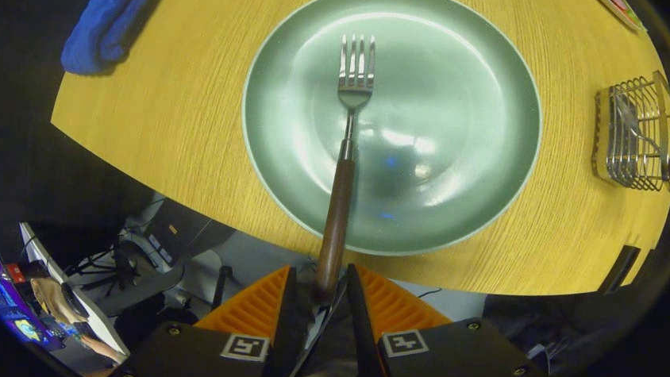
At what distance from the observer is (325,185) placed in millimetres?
191

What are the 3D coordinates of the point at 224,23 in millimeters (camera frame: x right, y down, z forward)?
(-111, -192, 197)

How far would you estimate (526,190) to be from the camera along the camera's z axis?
0.581 ft

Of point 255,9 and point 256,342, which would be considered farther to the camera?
point 255,9

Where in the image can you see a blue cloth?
(113, 22)

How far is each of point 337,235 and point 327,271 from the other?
0.03 metres

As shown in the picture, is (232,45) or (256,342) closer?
(256,342)

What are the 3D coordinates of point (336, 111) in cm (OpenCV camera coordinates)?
(0.2, -6.6, 18.8)

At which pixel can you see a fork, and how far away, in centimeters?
(346, 141), 17.6 centimeters

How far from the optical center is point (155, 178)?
0.23 metres

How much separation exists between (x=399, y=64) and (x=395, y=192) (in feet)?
0.38

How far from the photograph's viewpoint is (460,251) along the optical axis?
0.19 metres

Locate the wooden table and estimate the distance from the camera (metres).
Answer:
(213, 78), 0.204 metres

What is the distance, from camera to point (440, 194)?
0.594 ft

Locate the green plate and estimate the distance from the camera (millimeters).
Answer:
[459,109], 177 millimeters

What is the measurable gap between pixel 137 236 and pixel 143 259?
176 mm

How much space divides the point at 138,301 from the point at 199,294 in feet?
1.62

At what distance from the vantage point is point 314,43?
177 millimetres

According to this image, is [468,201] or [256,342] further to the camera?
[468,201]

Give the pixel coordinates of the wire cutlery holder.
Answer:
(635, 133)

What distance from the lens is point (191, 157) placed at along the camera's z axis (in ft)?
0.71

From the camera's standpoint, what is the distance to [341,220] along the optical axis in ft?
0.52
